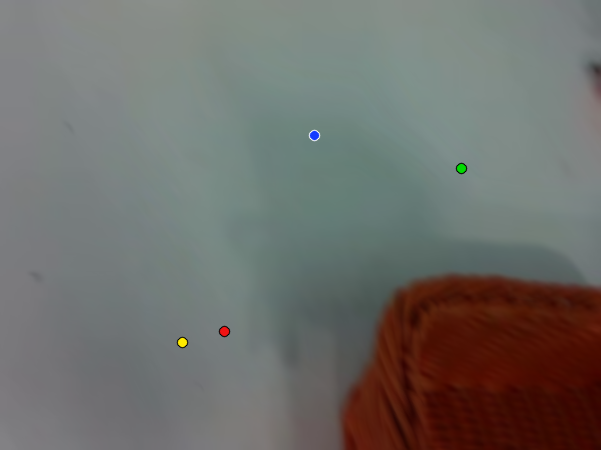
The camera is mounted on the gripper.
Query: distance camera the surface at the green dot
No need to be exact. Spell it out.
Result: thirty-eight centimetres
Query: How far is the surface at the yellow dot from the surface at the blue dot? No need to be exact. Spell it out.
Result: fifteen centimetres
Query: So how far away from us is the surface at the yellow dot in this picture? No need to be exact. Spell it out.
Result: twenty-seven centimetres
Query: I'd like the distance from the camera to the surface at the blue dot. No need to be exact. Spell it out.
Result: thirty-five centimetres
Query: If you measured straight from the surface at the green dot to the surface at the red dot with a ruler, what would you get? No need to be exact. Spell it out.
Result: twenty centimetres
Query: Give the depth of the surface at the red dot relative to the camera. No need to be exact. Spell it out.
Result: twenty-eight centimetres
